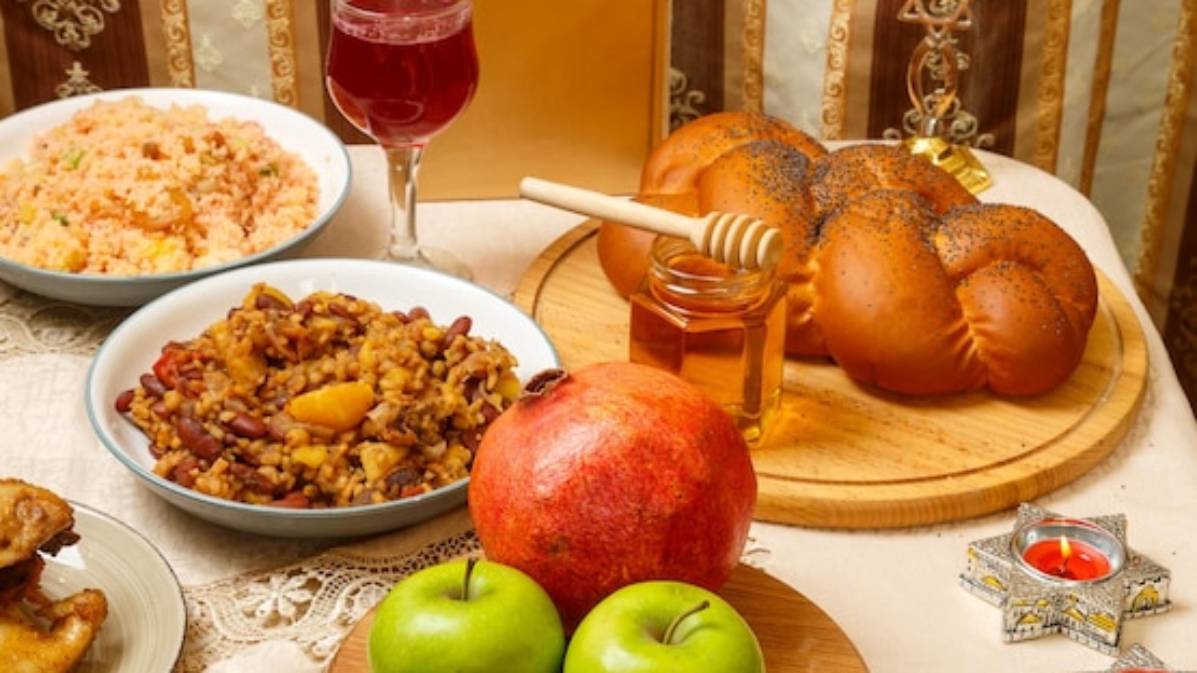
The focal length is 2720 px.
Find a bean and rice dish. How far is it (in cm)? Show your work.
Location: (322, 400)
Opposite edges: (124, 413), (520, 391)
Span in the image = √((520 - 124)² + (413 - 391)²) = 397 px
Actual span ≈ 18.2 cm
Distance = focal length × actual span / span in the image = 2720 × 18.2 / 397 = 124.7 cm
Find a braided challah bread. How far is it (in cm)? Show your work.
Location: (883, 259)
Opposite edges: (645, 165), (1085, 341)
Span in the image = √((1085 - 645)² + (341 - 165)²) = 474 px
Actual span ≈ 23.1 cm
Distance = focal length × actual span / span in the image = 2720 × 23.1 / 474 = 132.6 cm
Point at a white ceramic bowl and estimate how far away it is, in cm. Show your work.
Location: (298, 285)
Opposite edges: (87, 410), (544, 333)
Span in the image = √((544 - 87)² + (410 - 333)²) = 463 px
Actual span ≈ 22.8 cm
Distance = focal length × actual span / span in the image = 2720 × 22.8 / 463 = 133.9 cm
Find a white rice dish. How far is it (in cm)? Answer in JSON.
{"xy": [143, 193], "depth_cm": 141.4}
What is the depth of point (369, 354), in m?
1.255
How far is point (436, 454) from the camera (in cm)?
123.2
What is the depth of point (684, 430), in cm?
112.0
